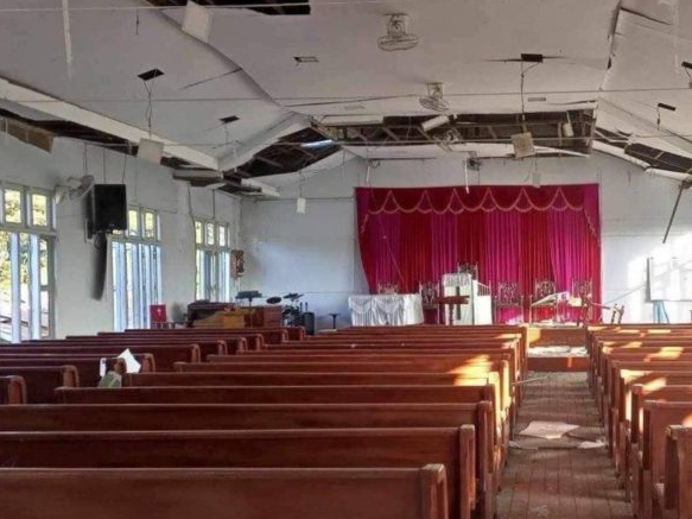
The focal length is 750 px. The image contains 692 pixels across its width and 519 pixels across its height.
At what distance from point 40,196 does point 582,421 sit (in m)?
7.04

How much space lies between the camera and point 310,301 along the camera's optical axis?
52.1ft

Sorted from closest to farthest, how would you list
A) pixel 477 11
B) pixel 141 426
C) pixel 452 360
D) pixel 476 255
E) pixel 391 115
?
pixel 141 426 → pixel 452 360 → pixel 477 11 → pixel 391 115 → pixel 476 255

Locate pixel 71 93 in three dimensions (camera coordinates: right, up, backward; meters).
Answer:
(-2.74, 1.68, -7.95)

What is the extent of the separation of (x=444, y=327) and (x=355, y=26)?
3.32m

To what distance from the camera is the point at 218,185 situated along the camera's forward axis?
46.0 ft

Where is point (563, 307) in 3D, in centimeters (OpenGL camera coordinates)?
(427, -94, -1429)

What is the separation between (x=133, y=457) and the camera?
226 cm

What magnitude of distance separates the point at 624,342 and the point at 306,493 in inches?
185

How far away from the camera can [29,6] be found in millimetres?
5917

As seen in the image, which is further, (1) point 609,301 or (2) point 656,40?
(1) point 609,301

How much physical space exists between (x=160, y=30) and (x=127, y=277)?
531cm

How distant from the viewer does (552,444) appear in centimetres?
498

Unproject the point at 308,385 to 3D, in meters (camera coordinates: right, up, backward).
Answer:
(-0.17, -0.60, -3.62)

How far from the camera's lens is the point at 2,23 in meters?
6.17

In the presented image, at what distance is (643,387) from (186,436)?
196 cm

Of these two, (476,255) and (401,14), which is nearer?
(401,14)

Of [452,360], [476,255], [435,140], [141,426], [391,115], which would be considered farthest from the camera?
[476,255]

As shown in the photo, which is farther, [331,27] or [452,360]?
[331,27]

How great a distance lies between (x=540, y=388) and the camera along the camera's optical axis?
24.2 ft

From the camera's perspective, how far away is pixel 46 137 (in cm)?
942

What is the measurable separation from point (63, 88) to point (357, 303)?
757cm

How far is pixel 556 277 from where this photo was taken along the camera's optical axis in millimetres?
14716
